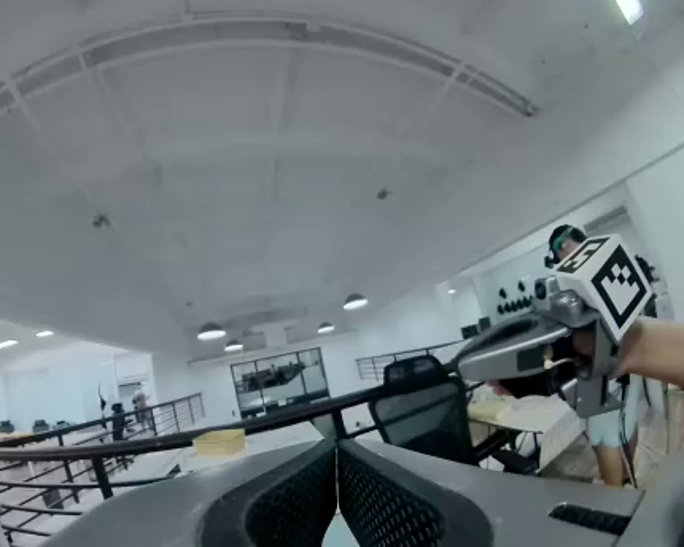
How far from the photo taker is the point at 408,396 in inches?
44.66

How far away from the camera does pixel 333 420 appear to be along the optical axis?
1194mm

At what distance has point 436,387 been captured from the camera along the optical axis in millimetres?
1108

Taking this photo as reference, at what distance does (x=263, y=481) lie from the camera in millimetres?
57

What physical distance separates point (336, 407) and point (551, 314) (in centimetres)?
125.0

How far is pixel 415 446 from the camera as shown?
0.993 metres

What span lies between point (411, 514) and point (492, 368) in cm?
17.3

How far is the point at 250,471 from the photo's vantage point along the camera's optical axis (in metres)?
0.062

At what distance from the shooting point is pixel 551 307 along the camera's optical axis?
0.199 m

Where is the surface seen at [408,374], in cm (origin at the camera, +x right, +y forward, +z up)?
(36.3, 119.5, -53.3)

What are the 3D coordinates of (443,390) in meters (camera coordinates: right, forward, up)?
(0.528, 1.087, -0.581)

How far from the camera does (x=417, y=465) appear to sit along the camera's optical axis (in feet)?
0.220

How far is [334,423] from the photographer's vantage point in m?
1.186

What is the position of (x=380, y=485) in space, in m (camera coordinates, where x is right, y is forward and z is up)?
(0.015, 0.062, -0.072)
